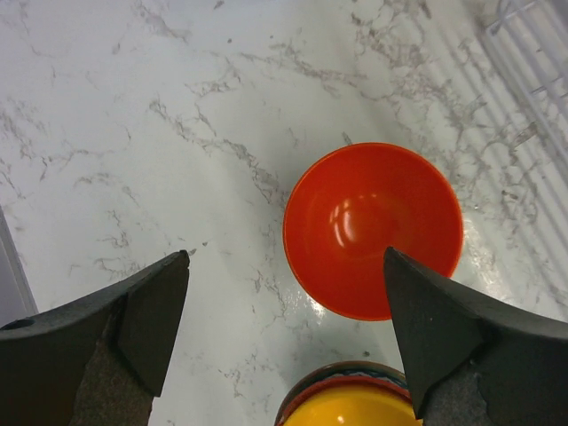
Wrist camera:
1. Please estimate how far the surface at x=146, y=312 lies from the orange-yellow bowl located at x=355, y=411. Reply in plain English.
In the real scene, the surface at x=146, y=312 and the orange-yellow bowl located at x=355, y=411 are separated by 0.174m, point to point.
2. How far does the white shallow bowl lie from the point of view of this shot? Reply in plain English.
I can't answer that: there isn't a white shallow bowl in the photo.
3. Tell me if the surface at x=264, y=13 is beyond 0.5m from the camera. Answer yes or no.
No.
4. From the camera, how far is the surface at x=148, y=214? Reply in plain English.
The estimated depth of the surface at x=148, y=214 from the camera is 0.328m.
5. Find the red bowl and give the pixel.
x=373, y=226
